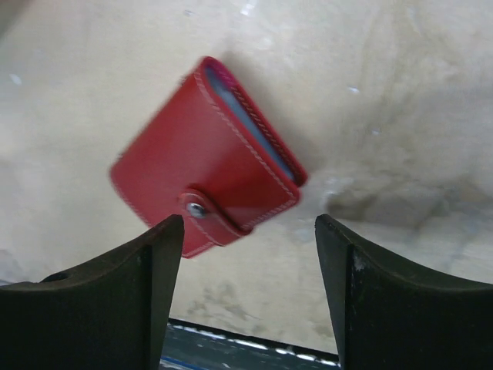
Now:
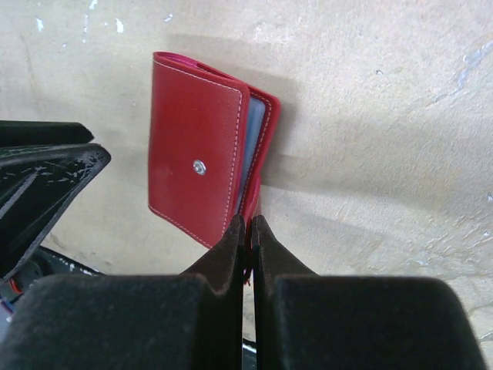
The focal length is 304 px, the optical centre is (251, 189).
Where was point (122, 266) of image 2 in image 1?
hidden
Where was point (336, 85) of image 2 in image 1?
[164, 45]
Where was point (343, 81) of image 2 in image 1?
[167, 37]
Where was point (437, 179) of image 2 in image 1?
[295, 92]
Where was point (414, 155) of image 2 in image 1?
[260, 77]
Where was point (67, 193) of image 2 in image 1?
moved
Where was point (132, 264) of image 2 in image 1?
hidden
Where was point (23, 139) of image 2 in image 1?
out of view
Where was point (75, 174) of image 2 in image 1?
moved
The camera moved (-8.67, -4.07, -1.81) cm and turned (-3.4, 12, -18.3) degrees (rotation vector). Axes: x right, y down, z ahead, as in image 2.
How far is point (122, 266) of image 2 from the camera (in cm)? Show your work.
Same point in image 1: hidden, so can't triangulate
Depth ≈ 29.0 cm
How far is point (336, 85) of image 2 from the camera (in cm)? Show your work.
Same point in image 1: (164, 45)
Lens distortion: small
Corrected for the turn = (164, 45) rotated by (3.4, -12, 18.3) degrees = (147, -22)
Shift in x = 147 − 336 = -189 px
Pixels from centre = 147 − 251 = -104 px
Depth = (focal length × move right − pixels from centre × move ahead) ÷ shift = (304 × (-8.67) − (-104) × (-1.81)) ÷ (-189) = (-2635.68 − 188.24) ÷ (-189) = -2823.92 ÷ (-189) = 14.9 cm
